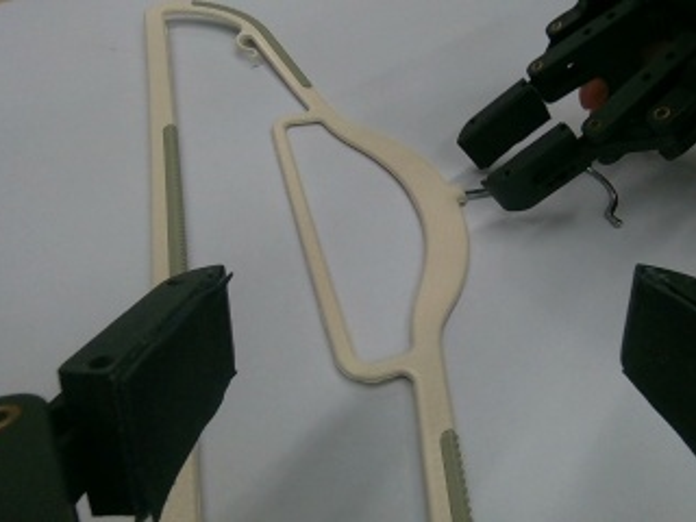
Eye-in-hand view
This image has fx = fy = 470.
The surface at (518,438) is at a depth of 5.7 in.
The surface at (533,29) is at a depth of 13.4 in.
The surface at (277,255) is at a depth of 7.5 in.
The surface at (618,155) is at a depth of 6.8 in.
The surface at (220,316) is at a depth of 3.5 in.
The surface at (153,412) is at a depth of 2.7 in.
The z-distance from the camera to the surface at (649,473) is 5.4 in.
Going straight from the surface at (649,473) to the surface at (220,316) covers 5.4 in.
